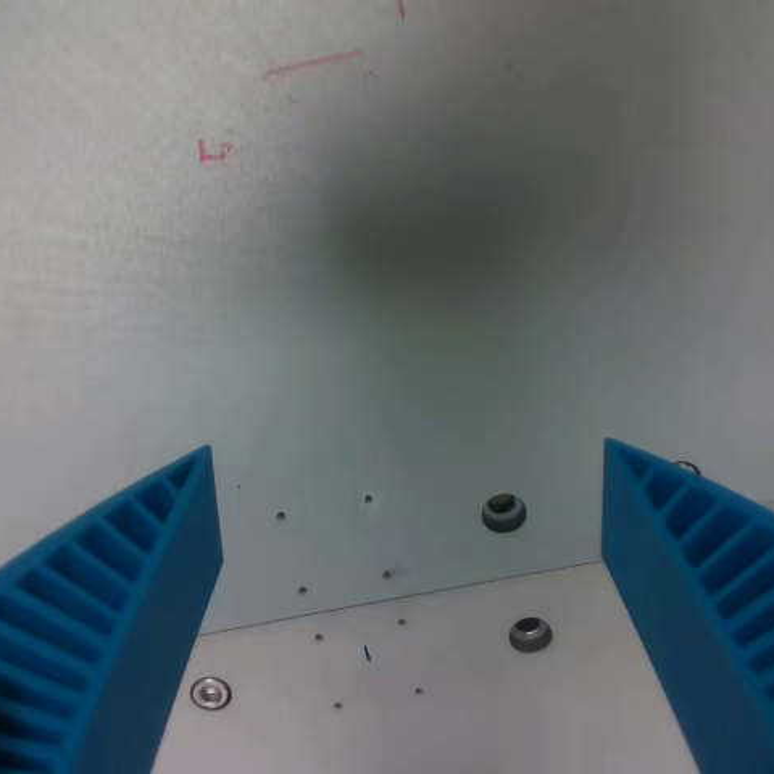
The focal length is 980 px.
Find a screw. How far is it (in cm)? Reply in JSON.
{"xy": [210, 694], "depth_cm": 43.8}
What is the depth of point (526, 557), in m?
0.413
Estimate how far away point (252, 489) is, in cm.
39.6
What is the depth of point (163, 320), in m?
0.365
